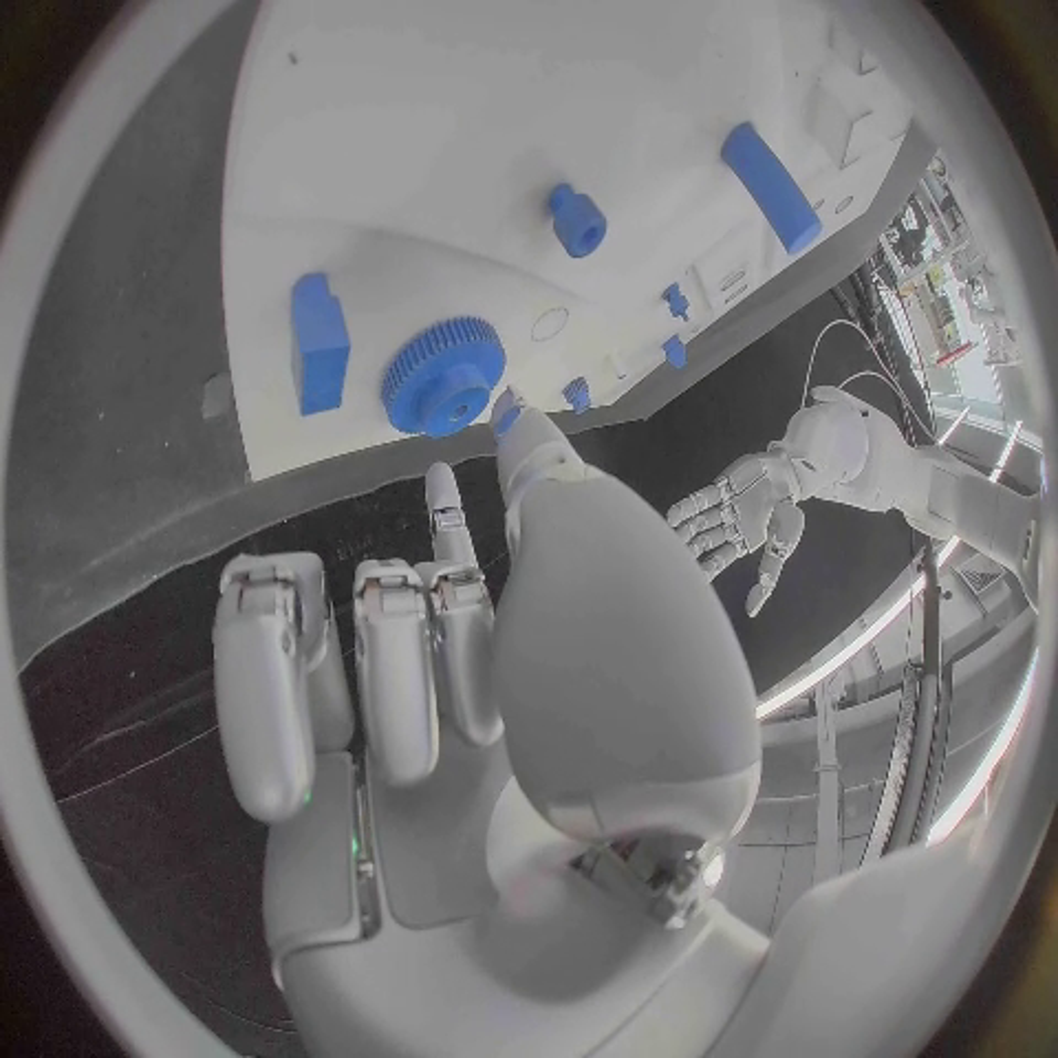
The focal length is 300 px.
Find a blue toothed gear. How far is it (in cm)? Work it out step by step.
Position in the image: (441, 380)
Edge pixels: (395, 426), (492, 329)
Apparent size = √((492 - 395)² + (426 - 329)²) = 137 px
Actual size ≈ 5.7 cm
Depth = focal length × actual size / apparent size = 300 × 5.7 / 137 = 12.5 cm
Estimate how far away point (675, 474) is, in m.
0.937
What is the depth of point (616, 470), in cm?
101.0
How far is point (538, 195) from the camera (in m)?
0.066
